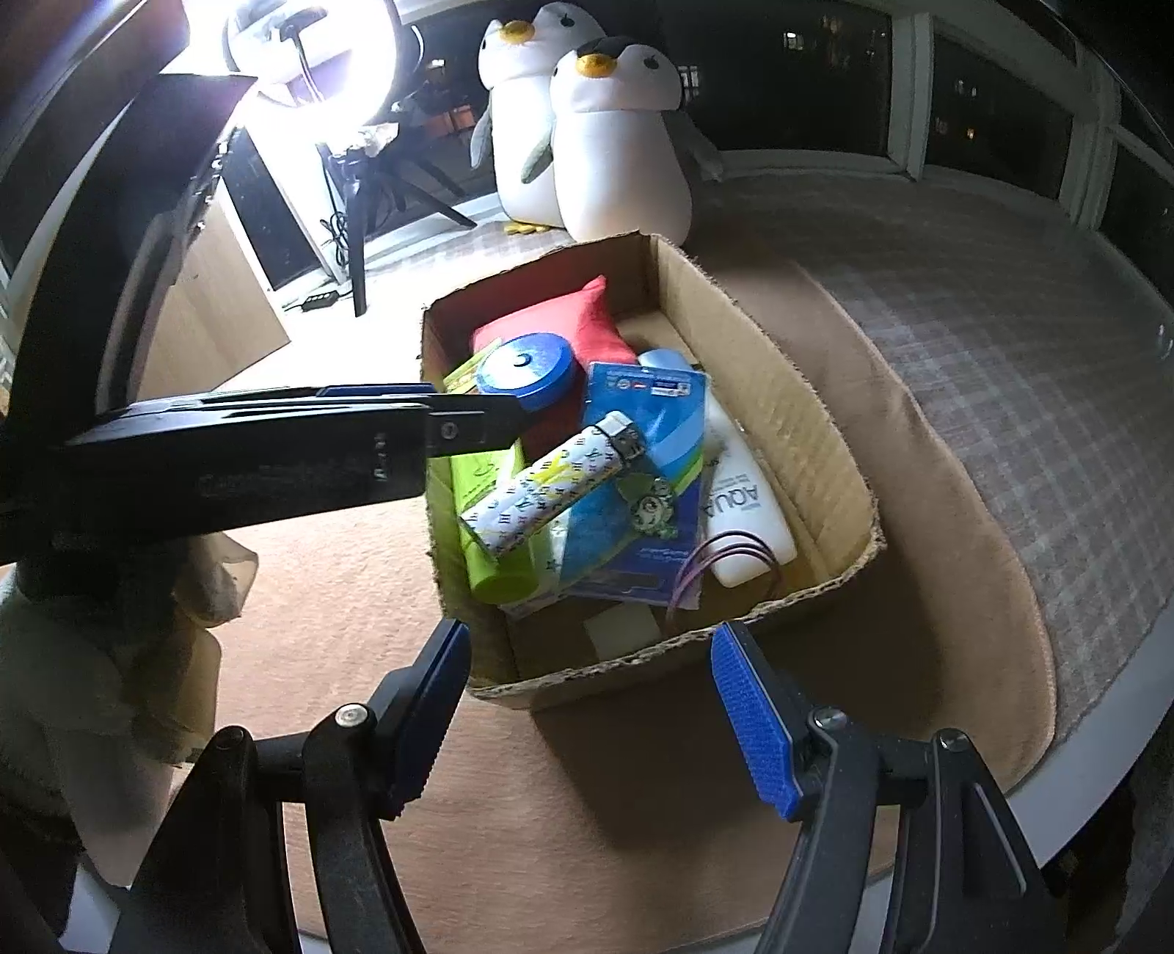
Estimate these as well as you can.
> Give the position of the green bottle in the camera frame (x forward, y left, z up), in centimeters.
16.5, 3.3, -2.5
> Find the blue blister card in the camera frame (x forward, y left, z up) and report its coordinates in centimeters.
19.3, -2.5, 1.7
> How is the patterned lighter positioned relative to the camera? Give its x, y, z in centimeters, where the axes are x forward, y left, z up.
16.9, 1.3, 0.7
